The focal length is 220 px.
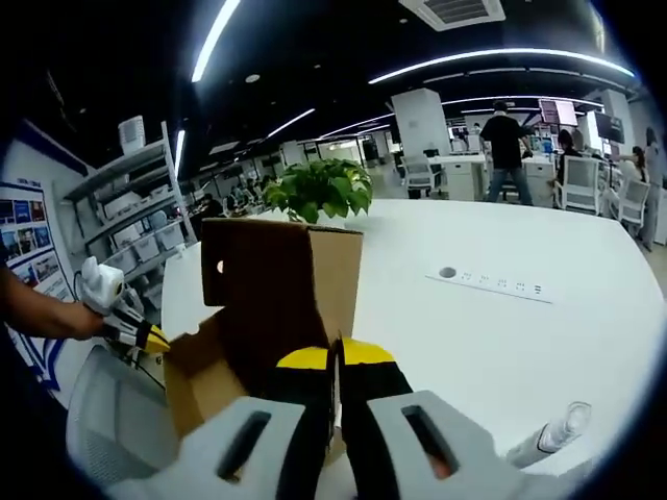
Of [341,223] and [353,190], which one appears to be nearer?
[353,190]

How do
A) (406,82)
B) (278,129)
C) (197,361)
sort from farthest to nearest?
(278,129) > (406,82) > (197,361)

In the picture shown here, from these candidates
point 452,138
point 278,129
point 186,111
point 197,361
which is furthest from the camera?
point 278,129

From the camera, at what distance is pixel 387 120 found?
5308 millimetres

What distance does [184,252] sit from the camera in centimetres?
134.3

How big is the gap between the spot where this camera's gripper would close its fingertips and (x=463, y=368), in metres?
0.223

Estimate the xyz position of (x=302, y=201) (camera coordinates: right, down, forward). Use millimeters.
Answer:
(-98, -139, 667)

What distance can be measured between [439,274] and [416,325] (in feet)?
0.533

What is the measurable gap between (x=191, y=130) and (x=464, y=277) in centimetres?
500.2

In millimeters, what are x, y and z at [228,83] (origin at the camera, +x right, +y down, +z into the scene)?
(-1645, -2541, 2427)

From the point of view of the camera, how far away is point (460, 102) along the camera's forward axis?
4432 mm

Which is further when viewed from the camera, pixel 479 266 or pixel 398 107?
pixel 398 107

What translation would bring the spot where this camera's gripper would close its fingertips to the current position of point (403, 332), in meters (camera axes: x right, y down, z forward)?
(0.103, 0.087, 0.201)

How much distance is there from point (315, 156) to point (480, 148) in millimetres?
4306

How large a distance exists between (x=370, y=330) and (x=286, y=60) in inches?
142.26

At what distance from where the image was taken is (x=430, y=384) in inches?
8.85

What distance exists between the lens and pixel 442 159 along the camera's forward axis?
2.825m

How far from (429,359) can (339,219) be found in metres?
0.591

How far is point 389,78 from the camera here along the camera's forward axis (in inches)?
139.22

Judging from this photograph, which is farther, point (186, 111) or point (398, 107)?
point (398, 107)

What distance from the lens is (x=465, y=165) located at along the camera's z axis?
243.4 cm

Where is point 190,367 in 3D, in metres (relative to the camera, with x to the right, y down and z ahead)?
(-0.274, 0.230, 0.304)

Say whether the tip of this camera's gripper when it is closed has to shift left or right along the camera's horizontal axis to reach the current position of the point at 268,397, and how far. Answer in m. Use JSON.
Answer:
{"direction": "left", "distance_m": 0.033}

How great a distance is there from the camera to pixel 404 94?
172.51 inches

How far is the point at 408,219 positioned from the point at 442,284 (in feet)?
1.471

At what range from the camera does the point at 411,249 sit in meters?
0.586

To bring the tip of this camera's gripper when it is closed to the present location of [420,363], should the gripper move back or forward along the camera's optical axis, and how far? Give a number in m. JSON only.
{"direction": "forward", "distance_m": 0.136}
